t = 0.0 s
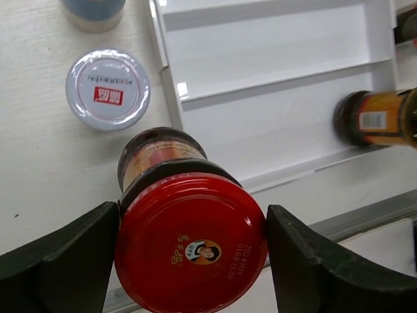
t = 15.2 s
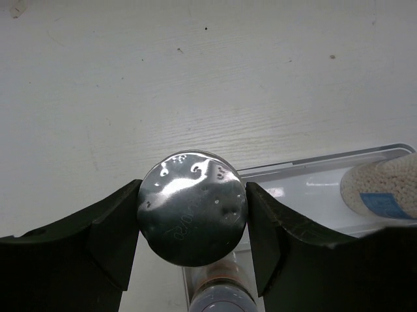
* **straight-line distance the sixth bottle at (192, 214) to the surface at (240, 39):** 30.3 cm
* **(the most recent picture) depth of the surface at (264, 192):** 12.4 cm
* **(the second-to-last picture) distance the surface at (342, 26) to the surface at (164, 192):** 37.7 cm
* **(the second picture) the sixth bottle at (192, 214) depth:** 12.3 cm
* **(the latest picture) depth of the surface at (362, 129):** 31.8 cm
